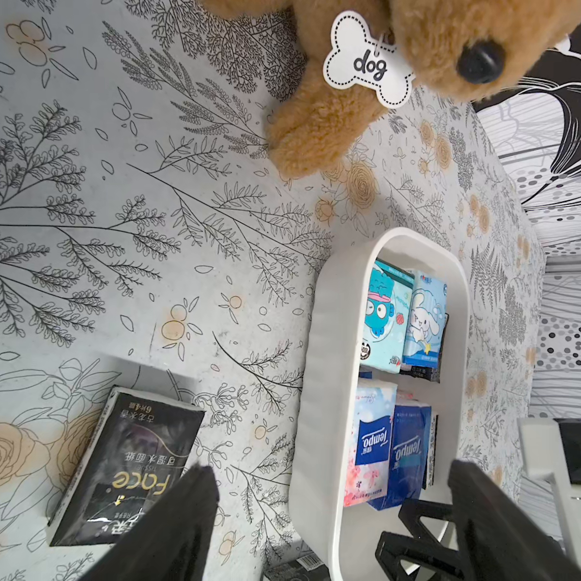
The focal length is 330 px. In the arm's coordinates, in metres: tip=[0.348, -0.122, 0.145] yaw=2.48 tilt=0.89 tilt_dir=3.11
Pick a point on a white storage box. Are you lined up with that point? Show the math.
White storage box: pixel (338, 531)
Spot straight below the gripper: (162, 387)
Offset right in the picture ~ 0.080 m
Offset up in the picture ~ -0.085 m
Picture right, in the arm's axes = (cos(yaw), sin(yaw)) = (cos(2.48), sin(2.48)) = (-0.789, 0.614)
Picture up, in the arm's axes = (-sin(yaw), cos(yaw)) = (-0.614, -0.789)
Move = offset right * picture right + offset up * picture up = 0.080 * (-0.789, 0.614) + (-0.085) * (-0.614, -0.789) = (-0.011, 0.116) m
Target = tip + move = (0.348, -0.122) + (-0.011, 0.116) = (0.337, -0.006) m
Length of the move = sqrt((-0.011)**2 + 0.116**2) = 0.117 m
Lined up (within 0.02 m)? 0.117 >= 0.02, so no
